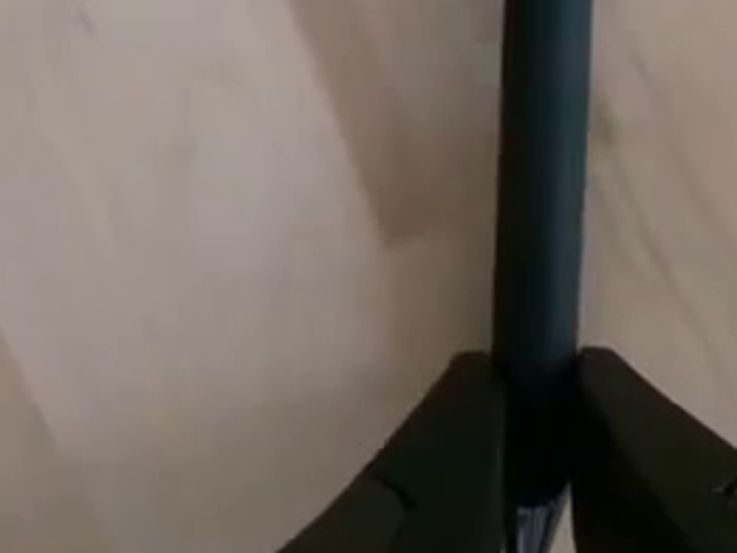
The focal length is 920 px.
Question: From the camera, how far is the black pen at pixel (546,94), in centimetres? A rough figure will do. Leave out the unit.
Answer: 9

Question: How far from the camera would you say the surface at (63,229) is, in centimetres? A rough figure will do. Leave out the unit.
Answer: 11

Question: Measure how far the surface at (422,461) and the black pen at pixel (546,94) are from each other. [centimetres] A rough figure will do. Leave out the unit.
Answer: 4

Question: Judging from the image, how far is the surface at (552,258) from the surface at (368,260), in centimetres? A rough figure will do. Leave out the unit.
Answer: 2

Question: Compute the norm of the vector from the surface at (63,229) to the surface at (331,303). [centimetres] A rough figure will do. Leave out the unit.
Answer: 3

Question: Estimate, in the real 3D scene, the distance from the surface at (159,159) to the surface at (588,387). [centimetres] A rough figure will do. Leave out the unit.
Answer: 6

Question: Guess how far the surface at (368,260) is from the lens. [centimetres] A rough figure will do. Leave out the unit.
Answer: 10

